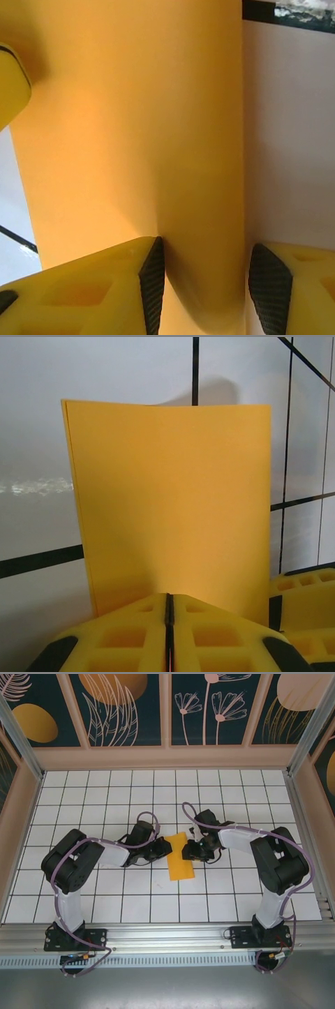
finger-to-sheet @ 126,80 gap:
5.0 centimetres
